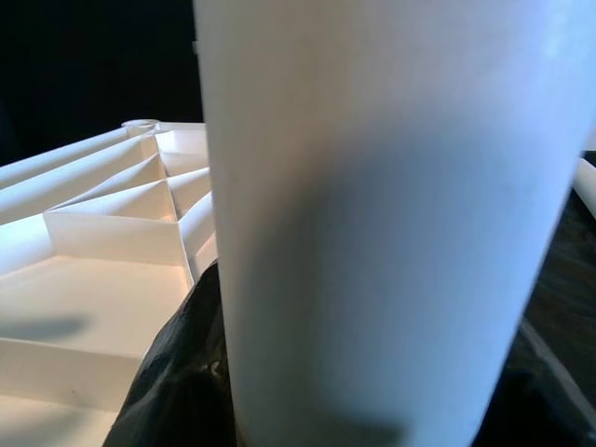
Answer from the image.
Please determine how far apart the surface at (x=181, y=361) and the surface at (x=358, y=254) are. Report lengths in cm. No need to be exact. 3 centimeters or so.
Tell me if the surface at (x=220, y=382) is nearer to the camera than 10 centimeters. yes
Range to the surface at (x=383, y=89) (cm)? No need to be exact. Close to 4 centimeters.
